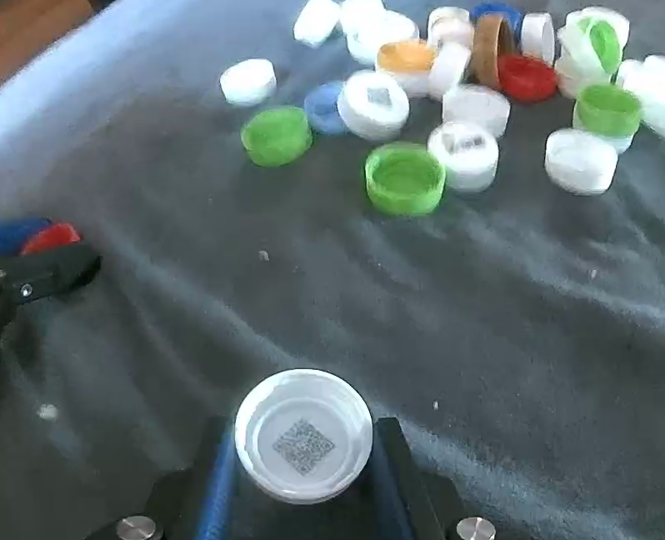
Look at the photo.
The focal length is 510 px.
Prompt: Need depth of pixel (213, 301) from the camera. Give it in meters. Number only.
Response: 0.177

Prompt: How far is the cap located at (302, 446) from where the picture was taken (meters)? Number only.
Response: 0.111

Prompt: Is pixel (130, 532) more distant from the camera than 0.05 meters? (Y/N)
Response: Y

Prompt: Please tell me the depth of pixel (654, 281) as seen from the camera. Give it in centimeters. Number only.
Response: 15.4

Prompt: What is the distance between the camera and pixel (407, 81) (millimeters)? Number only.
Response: 232

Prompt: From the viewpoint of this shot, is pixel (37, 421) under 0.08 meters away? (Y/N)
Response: N

